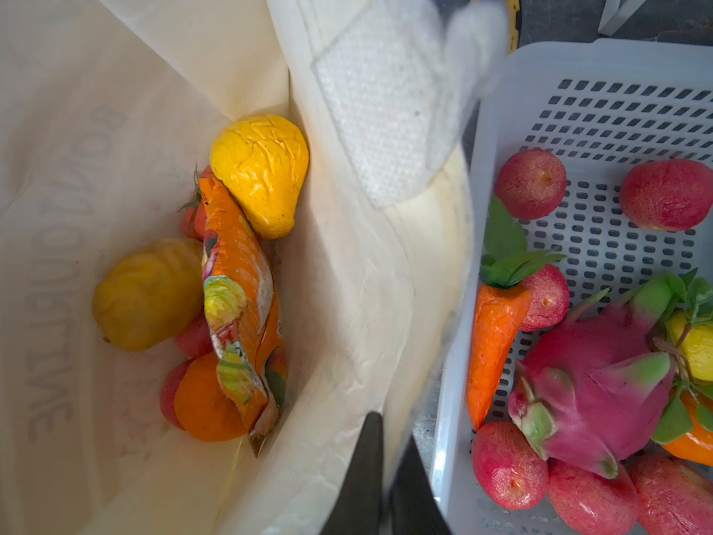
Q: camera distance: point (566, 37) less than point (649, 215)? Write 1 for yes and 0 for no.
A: 0
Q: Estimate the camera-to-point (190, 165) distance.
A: About 21.8 centimeters.
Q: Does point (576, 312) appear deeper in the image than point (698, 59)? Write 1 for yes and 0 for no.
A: 1
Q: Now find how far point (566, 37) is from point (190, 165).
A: Estimated: 34.3 centimeters.
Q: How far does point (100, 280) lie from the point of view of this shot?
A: Around 20.4 centimeters.
